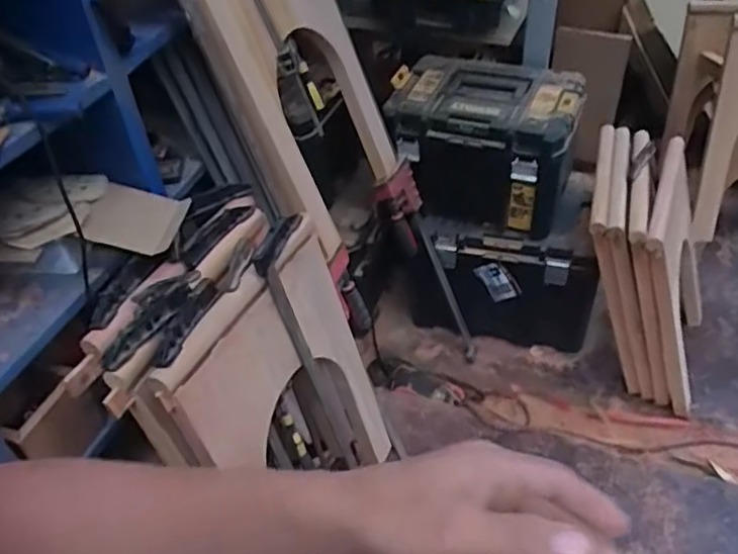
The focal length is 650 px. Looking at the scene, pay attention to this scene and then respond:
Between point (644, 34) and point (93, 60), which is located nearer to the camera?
point (93, 60)

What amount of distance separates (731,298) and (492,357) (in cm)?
76.1

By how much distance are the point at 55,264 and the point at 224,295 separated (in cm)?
28.2

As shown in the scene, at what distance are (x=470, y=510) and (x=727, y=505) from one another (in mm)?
1375

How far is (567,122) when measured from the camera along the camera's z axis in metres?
1.39

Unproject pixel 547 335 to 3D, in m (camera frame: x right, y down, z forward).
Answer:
(0.480, 0.156, 1.738)

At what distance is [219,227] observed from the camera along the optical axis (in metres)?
1.03

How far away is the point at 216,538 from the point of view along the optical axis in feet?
1.13

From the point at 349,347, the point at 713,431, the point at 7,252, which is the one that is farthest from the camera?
the point at 713,431

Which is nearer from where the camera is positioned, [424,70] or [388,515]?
[388,515]

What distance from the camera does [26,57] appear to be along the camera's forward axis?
0.89 m

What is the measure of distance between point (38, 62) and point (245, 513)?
799 mm

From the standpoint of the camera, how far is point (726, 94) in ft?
5.06

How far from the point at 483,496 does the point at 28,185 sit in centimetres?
92.1

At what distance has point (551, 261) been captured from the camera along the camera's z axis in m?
1.58

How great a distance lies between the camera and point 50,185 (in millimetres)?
1002

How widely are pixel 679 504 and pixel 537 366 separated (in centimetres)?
47.9

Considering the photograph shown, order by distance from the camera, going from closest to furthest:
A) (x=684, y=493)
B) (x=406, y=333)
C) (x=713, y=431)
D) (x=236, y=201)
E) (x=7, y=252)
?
(x=7, y=252) < (x=236, y=201) < (x=684, y=493) < (x=713, y=431) < (x=406, y=333)

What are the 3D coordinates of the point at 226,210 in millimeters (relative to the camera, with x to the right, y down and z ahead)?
(-234, -109, 1066)

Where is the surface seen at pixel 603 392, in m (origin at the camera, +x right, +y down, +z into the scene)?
(0.613, 0.303, 1.695)

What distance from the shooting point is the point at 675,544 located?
1357 millimetres

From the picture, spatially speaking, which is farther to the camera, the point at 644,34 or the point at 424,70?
the point at 644,34

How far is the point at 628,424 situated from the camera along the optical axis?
165.6 cm
